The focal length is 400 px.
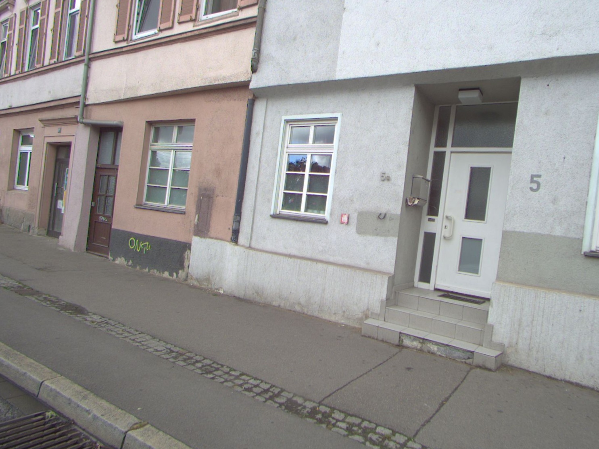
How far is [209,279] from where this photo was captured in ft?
24.7

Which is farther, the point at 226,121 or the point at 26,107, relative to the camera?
the point at 26,107

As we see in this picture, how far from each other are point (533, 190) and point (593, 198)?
61 centimetres

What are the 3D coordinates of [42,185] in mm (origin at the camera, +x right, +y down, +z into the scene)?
(-7100, -1035, 11715)

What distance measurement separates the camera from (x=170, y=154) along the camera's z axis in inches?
343

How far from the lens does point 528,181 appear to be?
462 centimetres

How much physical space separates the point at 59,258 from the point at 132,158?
104 inches

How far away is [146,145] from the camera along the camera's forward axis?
9.08 meters

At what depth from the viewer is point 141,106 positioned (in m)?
9.14

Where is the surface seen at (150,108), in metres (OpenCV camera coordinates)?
(-3.20, -2.41, 8.95)

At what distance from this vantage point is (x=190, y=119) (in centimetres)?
825

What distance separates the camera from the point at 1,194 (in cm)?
1365

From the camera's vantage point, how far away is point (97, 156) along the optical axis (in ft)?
34.2

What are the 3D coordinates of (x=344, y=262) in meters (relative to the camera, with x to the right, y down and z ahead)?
(0.69, 0.56, 6.04)

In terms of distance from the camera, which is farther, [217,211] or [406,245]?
[217,211]

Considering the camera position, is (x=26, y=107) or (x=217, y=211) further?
(x=26, y=107)

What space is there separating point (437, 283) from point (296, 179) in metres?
2.98

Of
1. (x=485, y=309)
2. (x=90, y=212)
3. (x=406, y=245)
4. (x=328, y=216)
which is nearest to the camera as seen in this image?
(x=485, y=309)

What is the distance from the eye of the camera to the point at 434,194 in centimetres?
663

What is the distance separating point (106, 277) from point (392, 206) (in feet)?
17.9

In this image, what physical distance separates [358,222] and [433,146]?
1.74 metres

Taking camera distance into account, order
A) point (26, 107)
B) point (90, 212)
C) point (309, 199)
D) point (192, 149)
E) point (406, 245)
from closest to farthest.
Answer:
point (406, 245) < point (309, 199) < point (192, 149) < point (90, 212) < point (26, 107)

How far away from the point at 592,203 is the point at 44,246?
11479 millimetres
